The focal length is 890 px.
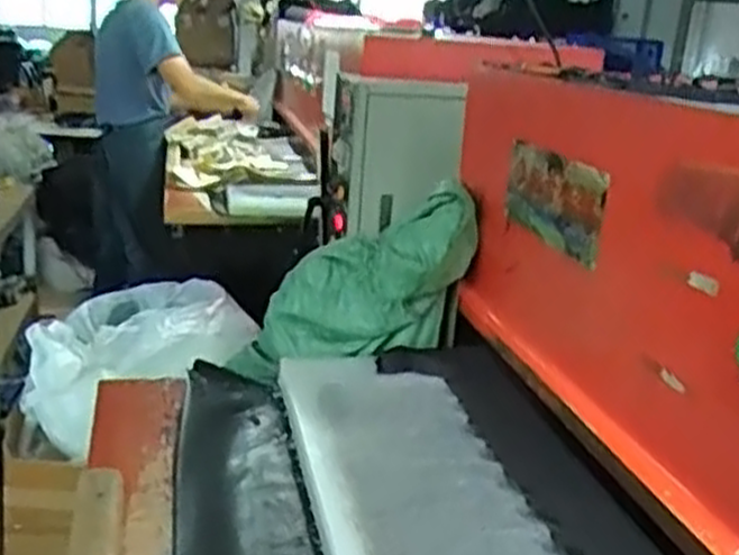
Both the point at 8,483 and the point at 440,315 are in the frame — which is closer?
the point at 440,315

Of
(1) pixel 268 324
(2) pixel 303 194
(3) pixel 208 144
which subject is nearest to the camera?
(1) pixel 268 324

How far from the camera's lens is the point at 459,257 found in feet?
4.021

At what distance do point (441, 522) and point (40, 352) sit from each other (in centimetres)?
117.5

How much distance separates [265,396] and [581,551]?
0.489 meters

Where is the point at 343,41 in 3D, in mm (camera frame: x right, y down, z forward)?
(-65, -583, 2215)

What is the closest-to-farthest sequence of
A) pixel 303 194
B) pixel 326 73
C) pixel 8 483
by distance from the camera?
pixel 8 483 < pixel 303 194 < pixel 326 73

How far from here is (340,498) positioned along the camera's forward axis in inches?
35.34

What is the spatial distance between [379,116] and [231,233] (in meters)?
0.566

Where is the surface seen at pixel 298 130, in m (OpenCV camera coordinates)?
(-0.220, -0.452, 2.763)

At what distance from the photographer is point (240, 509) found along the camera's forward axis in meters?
0.882

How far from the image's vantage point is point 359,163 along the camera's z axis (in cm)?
174.2

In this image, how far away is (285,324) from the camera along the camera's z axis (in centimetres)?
129.0

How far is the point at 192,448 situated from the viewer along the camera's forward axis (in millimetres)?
983

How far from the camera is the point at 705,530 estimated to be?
71.4 centimetres

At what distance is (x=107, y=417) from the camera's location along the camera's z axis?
1005mm

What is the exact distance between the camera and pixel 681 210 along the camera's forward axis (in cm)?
78.8

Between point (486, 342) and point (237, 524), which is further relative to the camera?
point (486, 342)

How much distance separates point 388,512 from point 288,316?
456 millimetres

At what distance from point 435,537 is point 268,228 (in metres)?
1.328

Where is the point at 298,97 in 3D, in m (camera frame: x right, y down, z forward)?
(-0.214, -0.541, 2.694)

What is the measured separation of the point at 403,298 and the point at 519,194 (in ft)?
0.666

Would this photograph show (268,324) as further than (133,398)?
Yes
